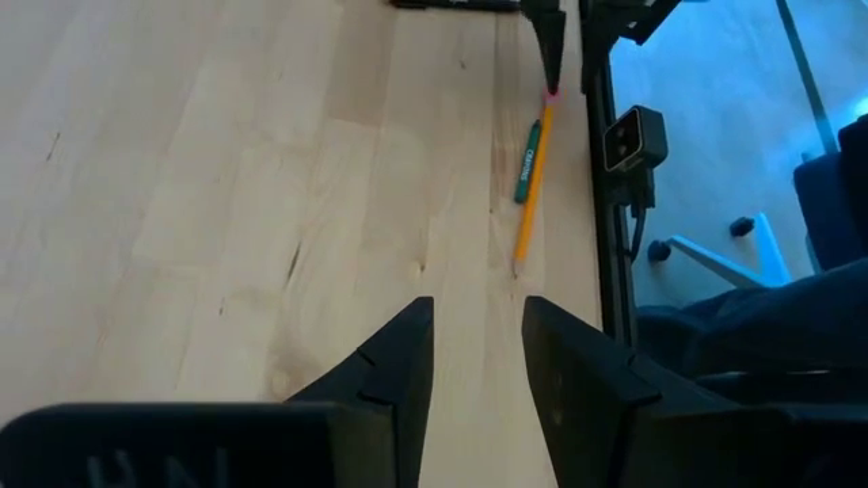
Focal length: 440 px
Horizontal direction the pencil at (522,244) must be moved in the image to align with the gripper: left.
Keeping the gripper fixed, to line up with it the teal crayon at (522,187) would have to be pushed in this view to the left.
